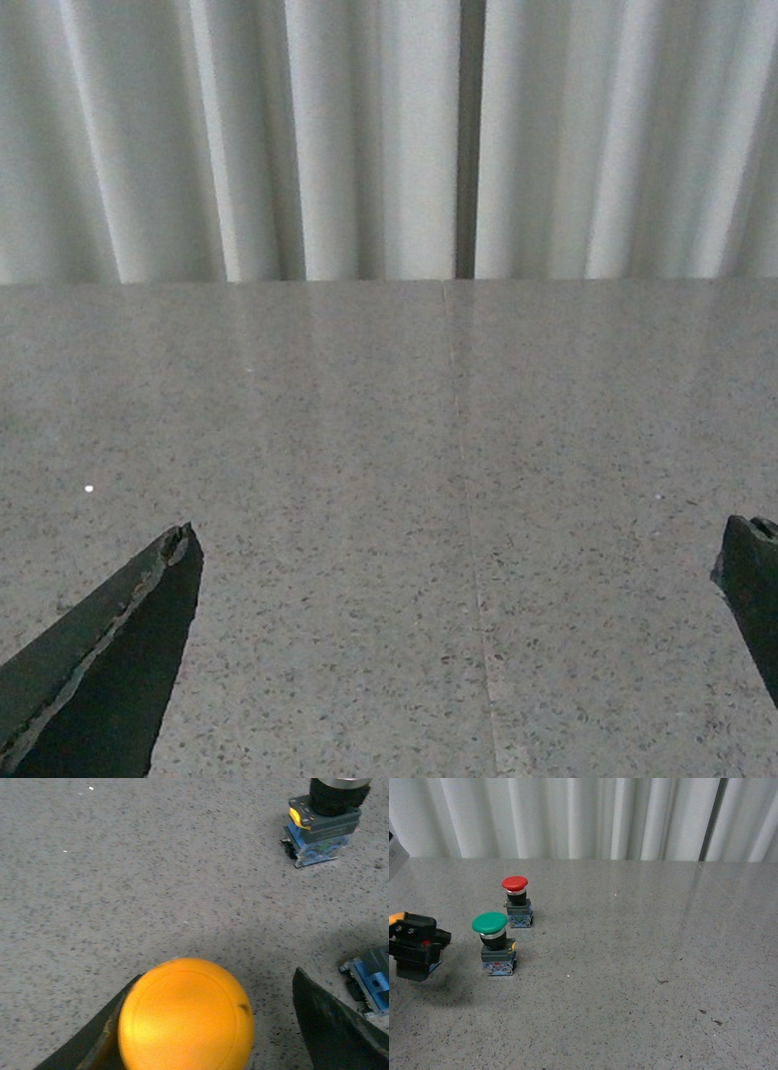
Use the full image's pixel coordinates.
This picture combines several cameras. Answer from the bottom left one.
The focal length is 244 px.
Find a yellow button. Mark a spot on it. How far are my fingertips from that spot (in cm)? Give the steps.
Where the fingertips would meet: pixel (215, 978), depth ~ 10.2 cm
Yellow button: pixel (185, 1015), depth ~ 6.6 cm
Ahead = object depth - fingertip depth = 6.6 - 10.2 = -3.6 cm
Right of the fingertips ~ -1.1 cm
Down from the fingertips ~ 0.2 cm
Total distance = sqrt(ahead**2 + right**2 + down**2) = sqrt((-3.6)**2 + (-1.1)**2 + 0.2**2) = 3.8 cm
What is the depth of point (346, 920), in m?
0.16
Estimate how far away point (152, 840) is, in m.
0.20
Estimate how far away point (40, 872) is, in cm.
19.9
